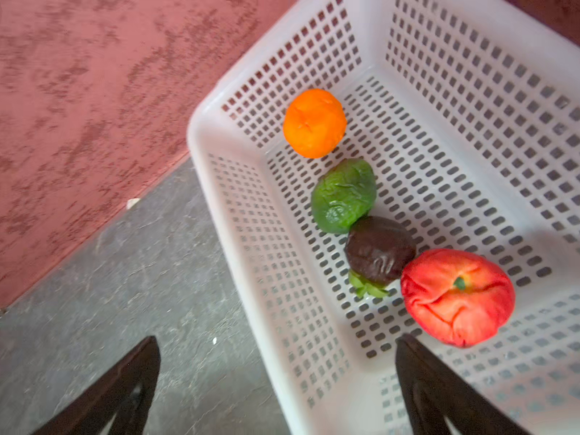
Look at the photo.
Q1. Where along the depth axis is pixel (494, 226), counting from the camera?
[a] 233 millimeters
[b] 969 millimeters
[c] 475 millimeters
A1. a

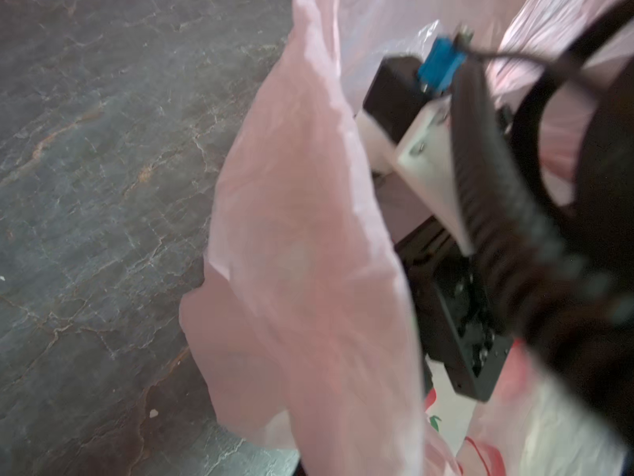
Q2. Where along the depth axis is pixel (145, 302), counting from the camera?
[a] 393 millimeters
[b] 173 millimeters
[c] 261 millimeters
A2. c

